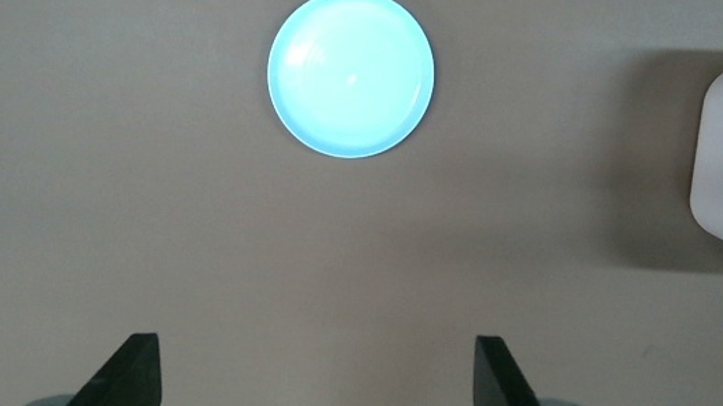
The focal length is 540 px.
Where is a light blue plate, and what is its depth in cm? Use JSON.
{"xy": [350, 55], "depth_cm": 60.9}
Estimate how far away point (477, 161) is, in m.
0.628
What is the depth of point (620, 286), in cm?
64.2
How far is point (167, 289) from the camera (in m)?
0.659
